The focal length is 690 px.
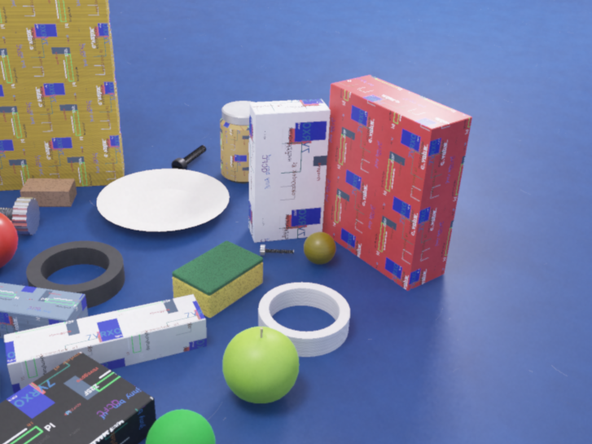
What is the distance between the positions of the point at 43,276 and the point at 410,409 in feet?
1.436

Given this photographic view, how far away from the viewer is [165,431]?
0.544 meters

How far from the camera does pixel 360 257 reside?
86.8 cm

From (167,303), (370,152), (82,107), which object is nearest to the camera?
(167,303)

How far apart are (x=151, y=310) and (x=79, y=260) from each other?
176 mm

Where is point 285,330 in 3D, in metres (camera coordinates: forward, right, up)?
(0.704, -0.011, -0.110)

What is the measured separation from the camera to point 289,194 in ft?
2.847

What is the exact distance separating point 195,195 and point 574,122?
749 millimetres

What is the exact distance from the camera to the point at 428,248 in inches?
31.53

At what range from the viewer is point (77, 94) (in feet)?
3.072

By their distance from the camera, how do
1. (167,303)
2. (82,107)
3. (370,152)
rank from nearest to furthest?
(167,303)
(370,152)
(82,107)

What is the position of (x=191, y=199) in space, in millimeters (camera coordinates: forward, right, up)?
(977, -147, 32)

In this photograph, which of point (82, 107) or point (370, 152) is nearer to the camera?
point (370, 152)

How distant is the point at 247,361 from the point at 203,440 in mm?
87

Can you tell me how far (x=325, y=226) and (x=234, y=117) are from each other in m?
0.210

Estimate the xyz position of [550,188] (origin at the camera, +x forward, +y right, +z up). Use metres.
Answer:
(1.058, 0.387, 0.051)

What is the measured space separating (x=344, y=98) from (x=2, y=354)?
18.18 inches

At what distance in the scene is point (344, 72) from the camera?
150.3 centimetres

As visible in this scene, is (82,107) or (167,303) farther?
(82,107)

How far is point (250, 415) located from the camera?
63.4 cm

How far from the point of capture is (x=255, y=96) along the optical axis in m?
1.357

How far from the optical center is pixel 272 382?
61.3 centimetres
